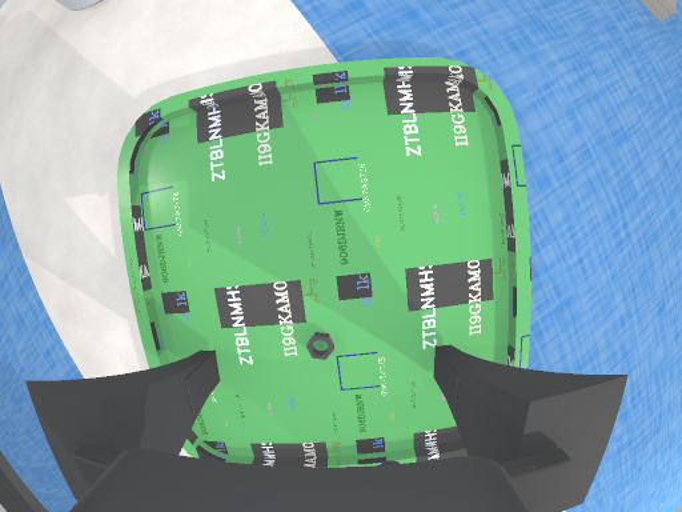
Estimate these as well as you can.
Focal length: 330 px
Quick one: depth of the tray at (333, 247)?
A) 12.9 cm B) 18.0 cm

A)

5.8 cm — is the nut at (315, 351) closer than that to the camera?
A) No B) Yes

A)

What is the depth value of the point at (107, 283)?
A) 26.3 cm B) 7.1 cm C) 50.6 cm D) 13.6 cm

D)

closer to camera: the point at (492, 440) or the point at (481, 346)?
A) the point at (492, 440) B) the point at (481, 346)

A)

